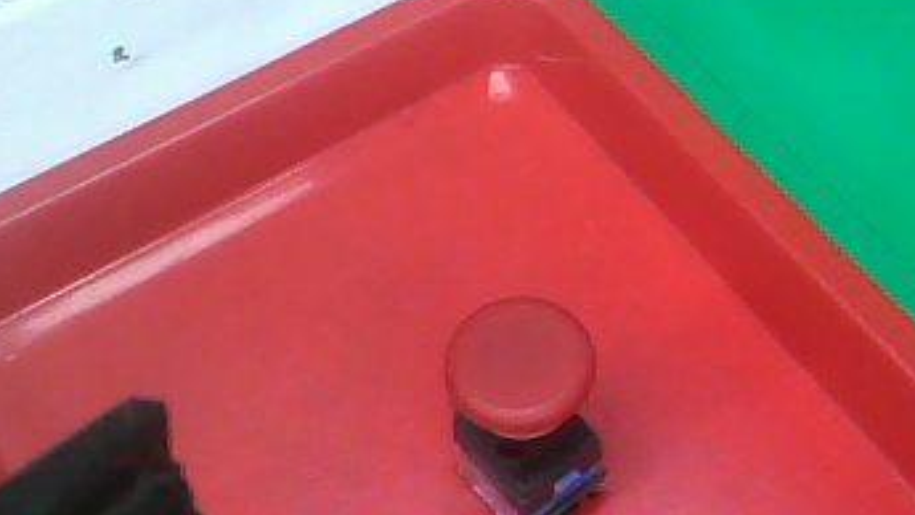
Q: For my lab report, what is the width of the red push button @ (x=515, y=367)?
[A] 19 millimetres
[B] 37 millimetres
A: [B] 37 millimetres
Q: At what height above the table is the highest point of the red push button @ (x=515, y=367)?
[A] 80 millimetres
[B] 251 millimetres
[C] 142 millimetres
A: [A] 80 millimetres
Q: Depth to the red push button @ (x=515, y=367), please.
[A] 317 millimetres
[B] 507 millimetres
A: [A] 317 millimetres
